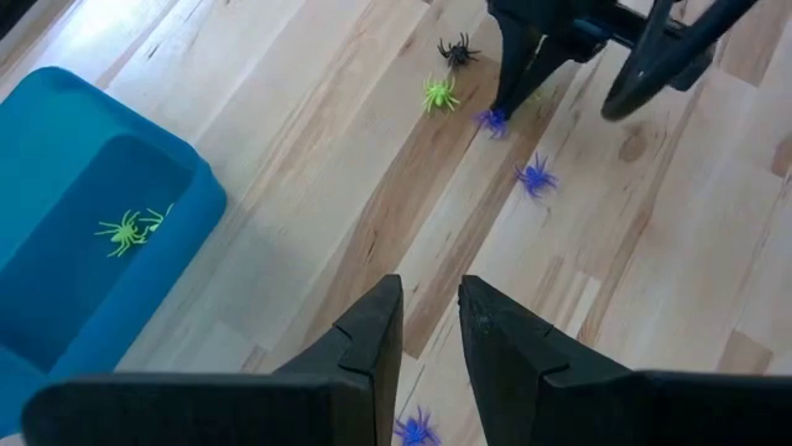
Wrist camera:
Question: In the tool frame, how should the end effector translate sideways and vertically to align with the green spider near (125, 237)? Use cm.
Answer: left 20.5 cm, down 4.9 cm

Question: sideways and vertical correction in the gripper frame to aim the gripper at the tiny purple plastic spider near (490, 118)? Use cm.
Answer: right 6.1 cm, up 2.8 cm

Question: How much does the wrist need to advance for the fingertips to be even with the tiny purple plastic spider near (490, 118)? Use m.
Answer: 0.226 m

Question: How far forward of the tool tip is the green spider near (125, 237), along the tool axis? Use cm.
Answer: 16.6 cm

